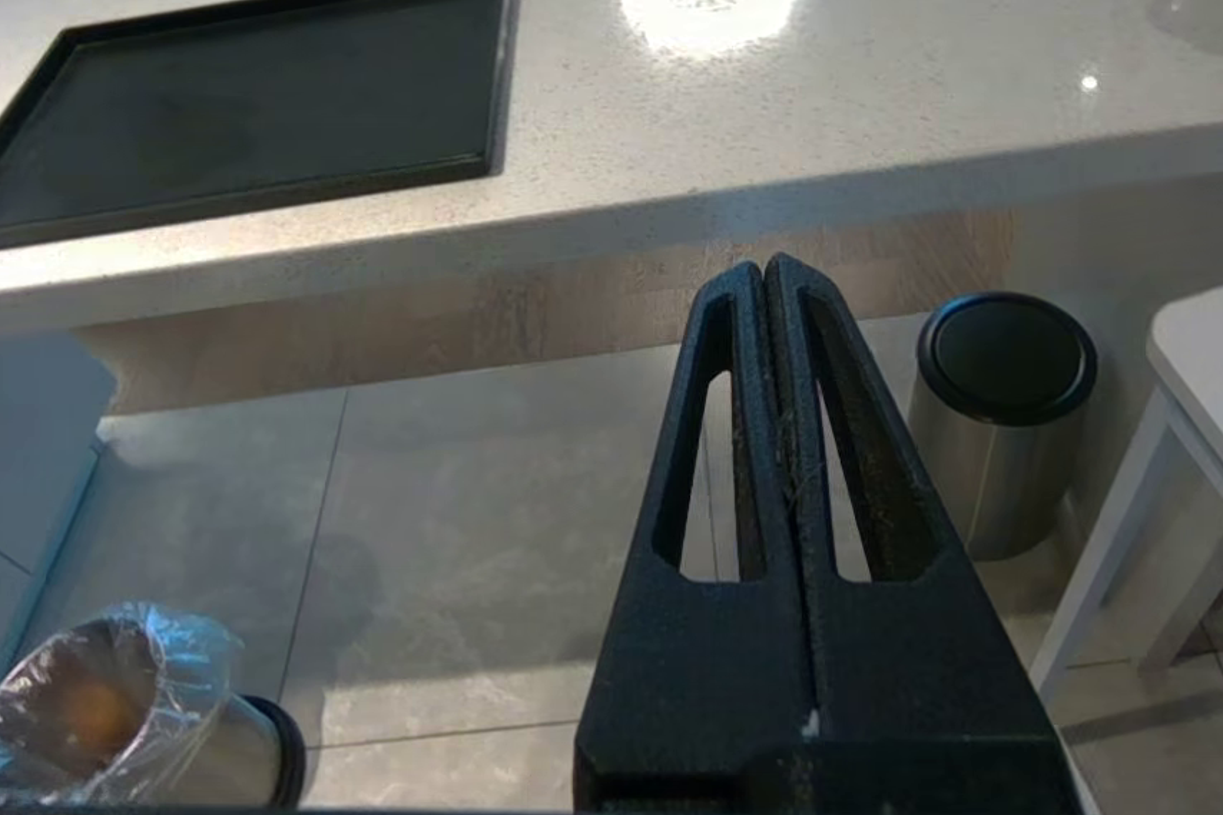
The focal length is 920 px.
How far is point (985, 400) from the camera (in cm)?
103.0
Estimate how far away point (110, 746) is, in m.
1.035
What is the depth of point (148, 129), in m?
0.619
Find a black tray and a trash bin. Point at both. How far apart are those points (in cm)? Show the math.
Black tray: pixel (282, 99), depth ≈ 62.3 cm
Trash bin: pixel (1003, 347), depth ≈ 107.2 cm
Difference across the image ≈ 67.3 cm
Depth difference = 107.2 − 62.3 = 44.9 cm
Total distance = √(difference across the image² + depth difference²) = √(67.3² + 44.9²) = 80.9 cm
